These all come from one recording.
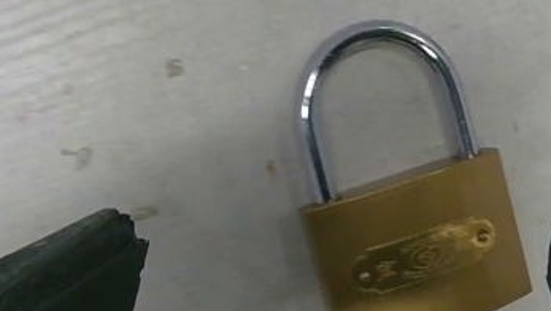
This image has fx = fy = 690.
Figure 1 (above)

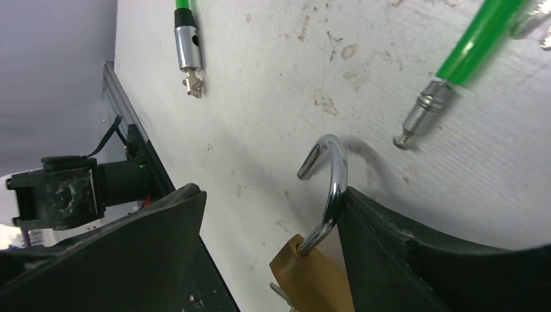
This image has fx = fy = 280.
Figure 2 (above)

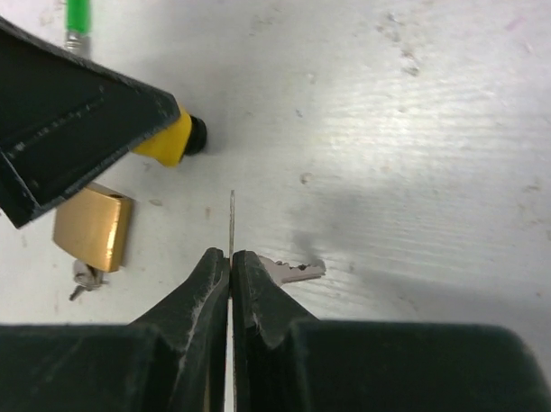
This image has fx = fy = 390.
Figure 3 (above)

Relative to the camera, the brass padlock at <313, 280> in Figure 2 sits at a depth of 0.15 metres.
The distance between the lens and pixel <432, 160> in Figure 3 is 0.16 metres.
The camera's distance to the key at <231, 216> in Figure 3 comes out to 0.21 metres.
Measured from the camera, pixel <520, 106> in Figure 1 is 0.23 metres away.
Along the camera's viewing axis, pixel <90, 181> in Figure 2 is 0.35 metres out.
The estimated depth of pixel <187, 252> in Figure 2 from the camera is 0.13 metres.
